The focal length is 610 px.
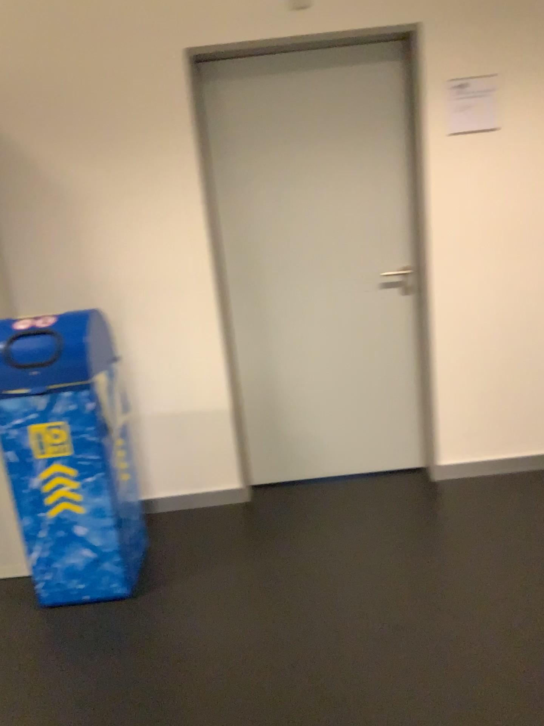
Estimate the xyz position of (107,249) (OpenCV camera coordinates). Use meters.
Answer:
(-0.71, -0.46, 2.64)

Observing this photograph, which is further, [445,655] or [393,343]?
[393,343]

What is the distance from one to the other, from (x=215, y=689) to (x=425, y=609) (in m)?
0.75

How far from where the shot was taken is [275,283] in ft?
9.29

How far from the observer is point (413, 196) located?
2.75 metres

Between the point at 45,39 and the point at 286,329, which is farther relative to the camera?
the point at 286,329

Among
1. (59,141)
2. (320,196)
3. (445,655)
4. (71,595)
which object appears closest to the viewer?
(445,655)

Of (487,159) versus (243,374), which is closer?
(487,159)

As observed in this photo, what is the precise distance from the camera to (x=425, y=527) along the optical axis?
2574 millimetres

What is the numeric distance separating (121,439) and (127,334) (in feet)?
1.87

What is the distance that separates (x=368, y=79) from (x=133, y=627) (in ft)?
7.76

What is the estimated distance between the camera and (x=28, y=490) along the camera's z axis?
226 cm

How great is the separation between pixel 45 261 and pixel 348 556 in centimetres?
178

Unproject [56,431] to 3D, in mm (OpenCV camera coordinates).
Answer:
(-759, 269, 2156)

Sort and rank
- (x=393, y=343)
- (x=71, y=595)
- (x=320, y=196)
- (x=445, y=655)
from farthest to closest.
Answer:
(x=393, y=343) > (x=320, y=196) > (x=71, y=595) > (x=445, y=655)

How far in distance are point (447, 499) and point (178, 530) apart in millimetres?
1229

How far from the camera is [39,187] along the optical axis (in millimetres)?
2564

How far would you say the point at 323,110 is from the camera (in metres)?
2.63

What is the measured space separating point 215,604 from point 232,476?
0.79 meters

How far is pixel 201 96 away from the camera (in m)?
2.56

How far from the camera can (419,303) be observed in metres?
2.86

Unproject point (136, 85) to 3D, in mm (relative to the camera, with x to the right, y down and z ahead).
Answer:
(-546, -1094, 2467)

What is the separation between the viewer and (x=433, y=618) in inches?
80.2
